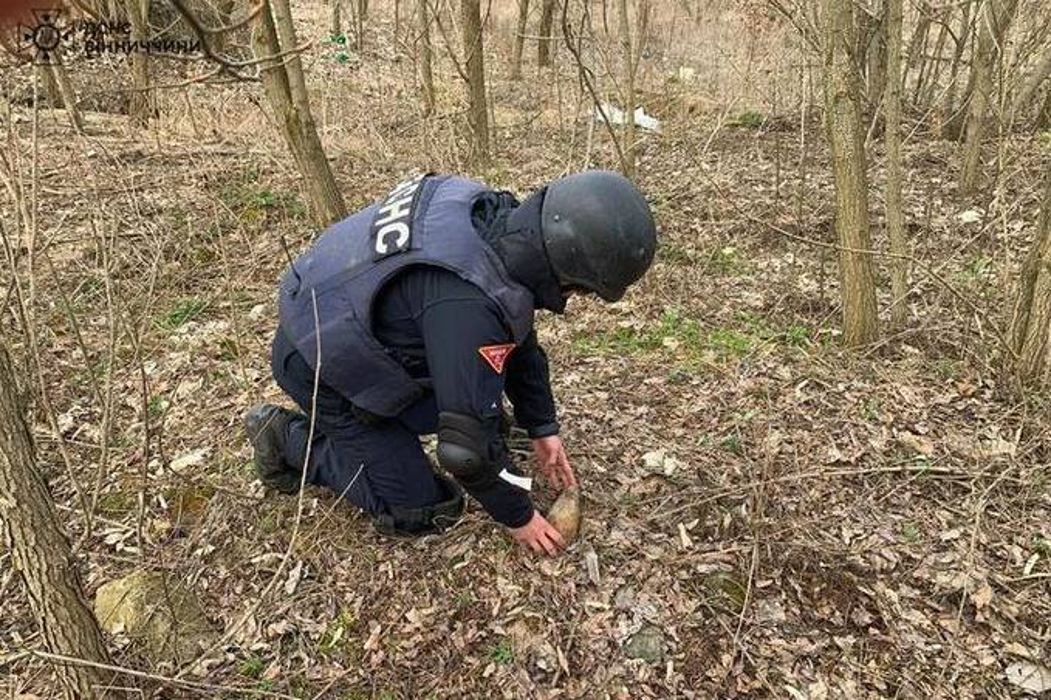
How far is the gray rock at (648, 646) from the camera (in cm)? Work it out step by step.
Endpoints: (623, 646), (667, 646)
Actual size ≈ 15.8 cm
Apparent size = 667 - 623 = 44 px
Focal length ≈ 750 px
Distance from the camera = focal length · actual size / apparent size = 750 · 15.8 / 44 = 269.3 cm
